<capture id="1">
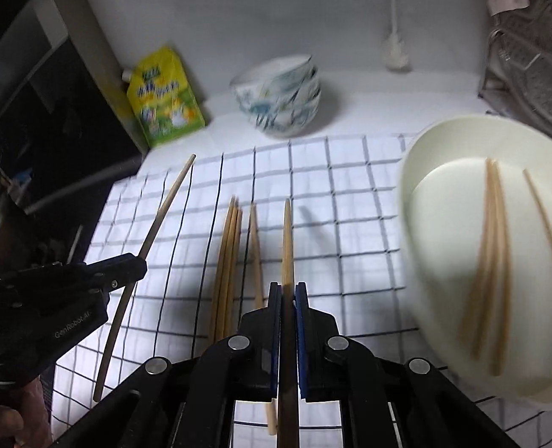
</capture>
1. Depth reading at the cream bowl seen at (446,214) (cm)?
Approximately 20.8 centimetres.
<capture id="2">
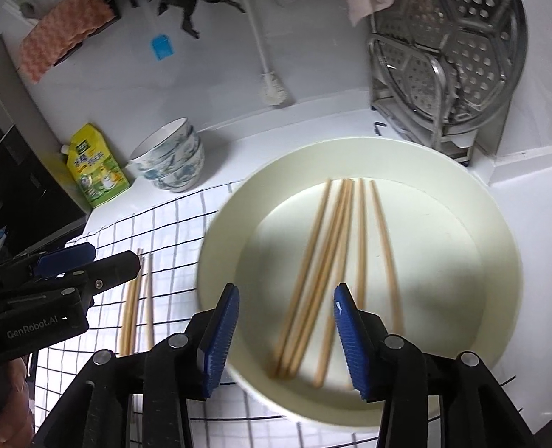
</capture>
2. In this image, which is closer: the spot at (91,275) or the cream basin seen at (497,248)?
The nearer one is the spot at (91,275).
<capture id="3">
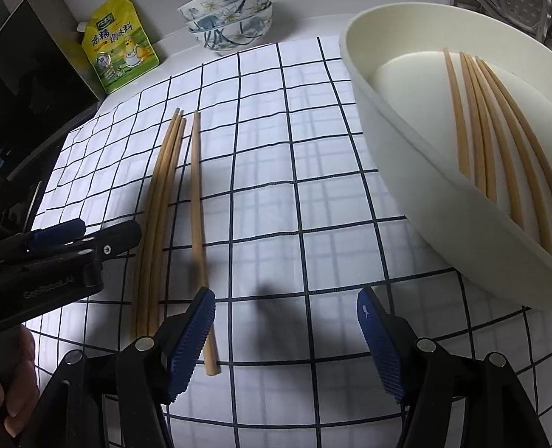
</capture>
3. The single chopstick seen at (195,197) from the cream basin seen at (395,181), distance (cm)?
That's roughly 14.1 centimetres.
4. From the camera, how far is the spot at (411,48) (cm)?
About 18.6 centimetres from the camera.
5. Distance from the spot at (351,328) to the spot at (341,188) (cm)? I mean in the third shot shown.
approx 9.1 centimetres
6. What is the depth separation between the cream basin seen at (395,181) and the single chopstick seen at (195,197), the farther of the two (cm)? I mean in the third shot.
Around 7.2 centimetres deeper.
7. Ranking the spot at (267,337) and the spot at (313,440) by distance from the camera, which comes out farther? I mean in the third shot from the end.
The spot at (313,440) lies farther out.
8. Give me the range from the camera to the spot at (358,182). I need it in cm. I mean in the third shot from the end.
Looks like 28.3 centimetres.
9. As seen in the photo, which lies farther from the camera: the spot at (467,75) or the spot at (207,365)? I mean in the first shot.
Probably the spot at (467,75).
